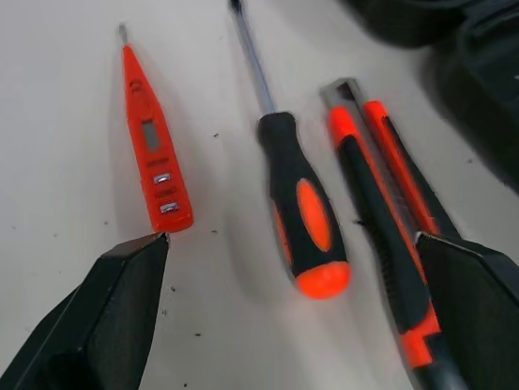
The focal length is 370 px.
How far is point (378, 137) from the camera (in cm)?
17.6
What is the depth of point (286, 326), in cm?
14.9
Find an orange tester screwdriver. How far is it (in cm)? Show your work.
Position in the image: (164, 190)
Edge pixels: (130, 133), (165, 123)
Size in pixels = √((165 − 130)² + (133 − 123)²) = 36 px
True size ≈ 1.7 cm
Depth = focal length × true size / size in pixels = 370 × 1.7 / 36 = 17.5 cm
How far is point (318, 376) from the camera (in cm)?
14.3
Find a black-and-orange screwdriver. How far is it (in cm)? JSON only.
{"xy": [306, 221], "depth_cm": 14.8}
